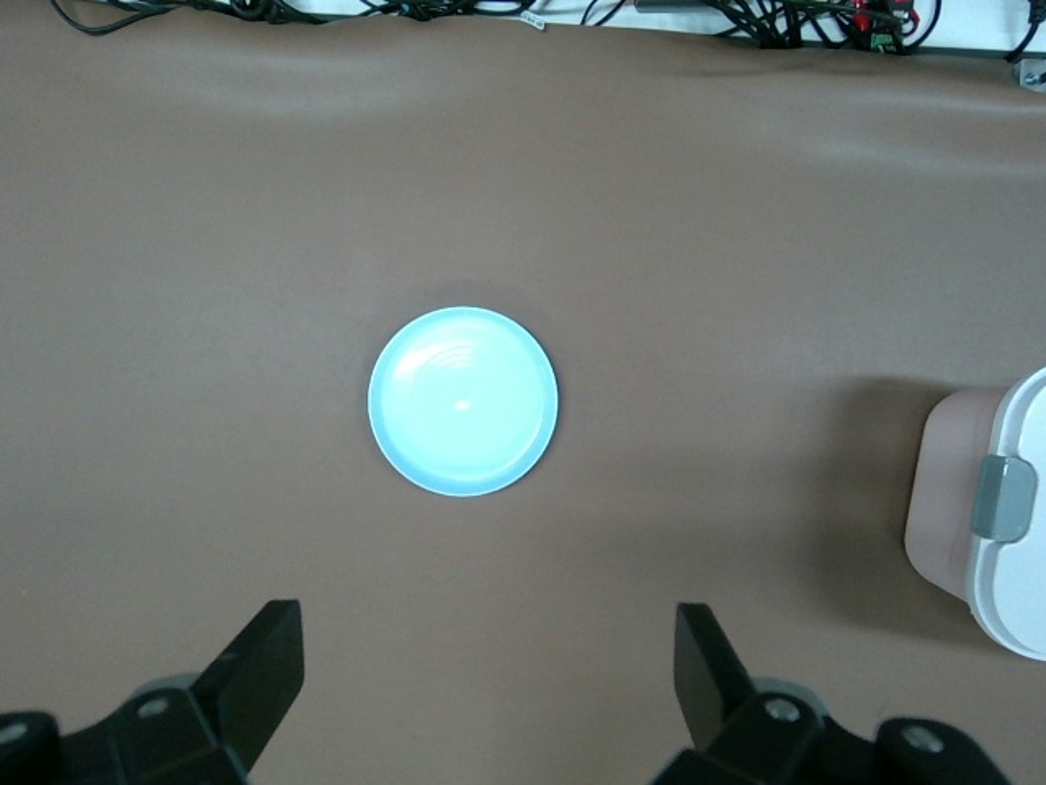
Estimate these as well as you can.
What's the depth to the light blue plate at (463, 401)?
The light blue plate at (463, 401) is at a depth of 0.630 m.
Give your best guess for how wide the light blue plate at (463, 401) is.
The estimated width of the light blue plate at (463, 401) is 0.184 m.
